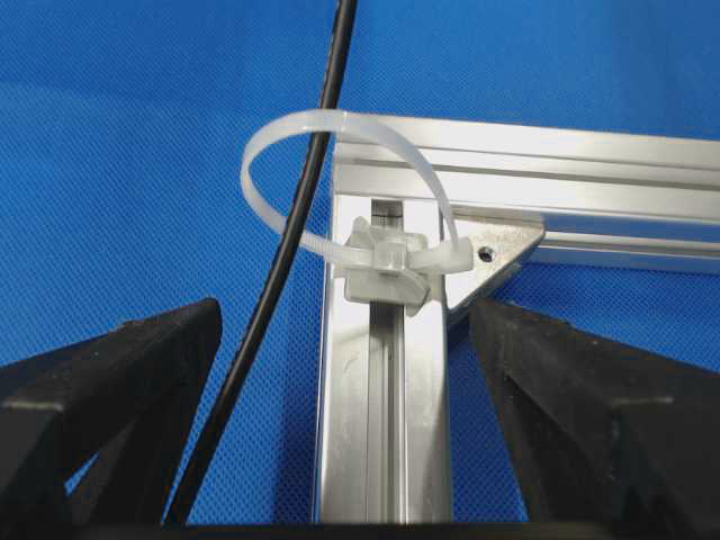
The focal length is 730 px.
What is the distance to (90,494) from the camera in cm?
11.8

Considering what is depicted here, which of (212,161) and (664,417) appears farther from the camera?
(212,161)

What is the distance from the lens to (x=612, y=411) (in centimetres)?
9.1

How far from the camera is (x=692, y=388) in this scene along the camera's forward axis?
0.097 metres

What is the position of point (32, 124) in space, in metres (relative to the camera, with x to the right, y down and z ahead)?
(-0.100, -0.048, 0.227)

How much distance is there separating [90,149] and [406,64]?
0.108 meters

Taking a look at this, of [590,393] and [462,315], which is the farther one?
[462,315]

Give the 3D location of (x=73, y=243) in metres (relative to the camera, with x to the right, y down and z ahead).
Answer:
(-0.080, -0.010, 0.208)

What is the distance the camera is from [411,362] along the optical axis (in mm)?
172

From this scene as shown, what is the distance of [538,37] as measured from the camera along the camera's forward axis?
0.867ft

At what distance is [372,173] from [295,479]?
0.267 feet

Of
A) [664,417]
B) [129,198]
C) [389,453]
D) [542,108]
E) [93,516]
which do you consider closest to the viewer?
[664,417]

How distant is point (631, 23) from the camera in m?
0.272

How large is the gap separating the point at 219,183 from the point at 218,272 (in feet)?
0.101

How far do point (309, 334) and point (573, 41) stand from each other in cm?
15.1

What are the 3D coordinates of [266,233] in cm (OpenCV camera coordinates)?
(-2.6, -1.4, 21.5)

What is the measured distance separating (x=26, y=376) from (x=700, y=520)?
8.6 centimetres

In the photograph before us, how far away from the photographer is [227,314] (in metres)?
0.202

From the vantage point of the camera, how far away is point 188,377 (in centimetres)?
13.3

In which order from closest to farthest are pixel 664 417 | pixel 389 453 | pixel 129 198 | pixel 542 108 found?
pixel 664 417
pixel 389 453
pixel 129 198
pixel 542 108

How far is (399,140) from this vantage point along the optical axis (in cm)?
13.6

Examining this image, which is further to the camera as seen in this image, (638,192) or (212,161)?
(212,161)

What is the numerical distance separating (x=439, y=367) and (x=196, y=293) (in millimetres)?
74
